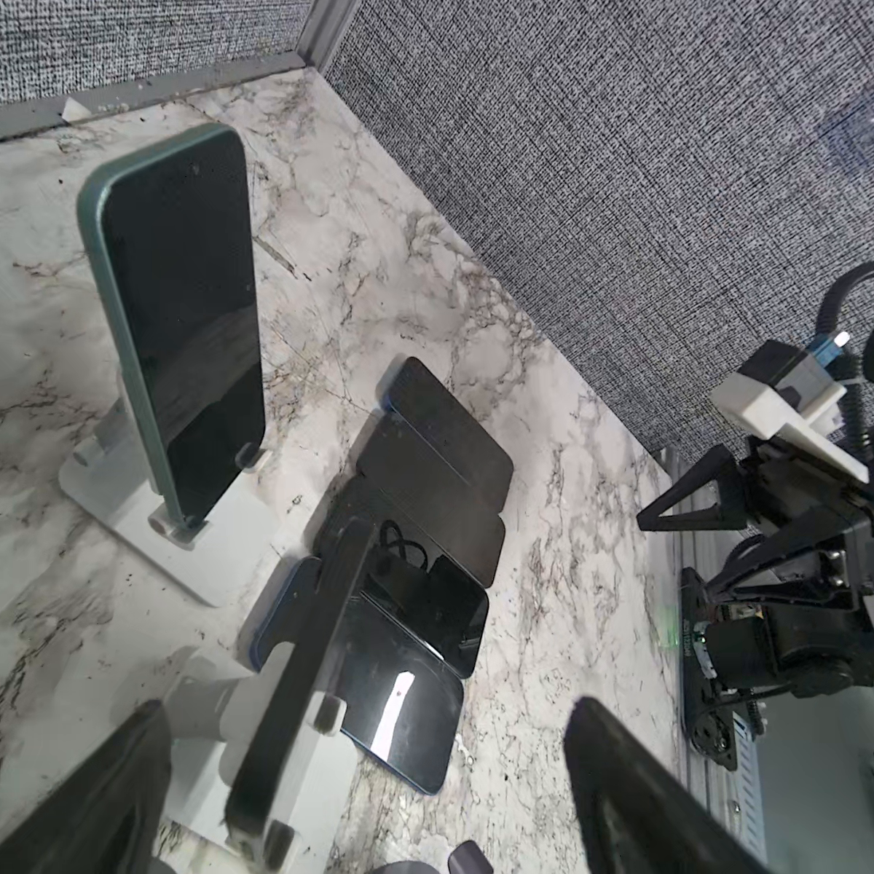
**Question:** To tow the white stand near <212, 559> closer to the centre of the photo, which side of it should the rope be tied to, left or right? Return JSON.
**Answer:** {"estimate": "right"}

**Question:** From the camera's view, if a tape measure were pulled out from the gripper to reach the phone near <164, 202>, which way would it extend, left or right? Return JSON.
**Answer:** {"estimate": "left"}

